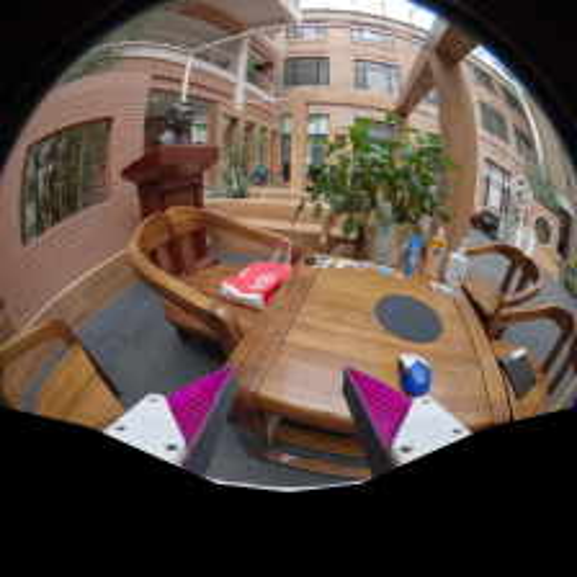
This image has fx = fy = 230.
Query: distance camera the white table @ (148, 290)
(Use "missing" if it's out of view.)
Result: missing
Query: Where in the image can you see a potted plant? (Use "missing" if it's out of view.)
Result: (379, 176)
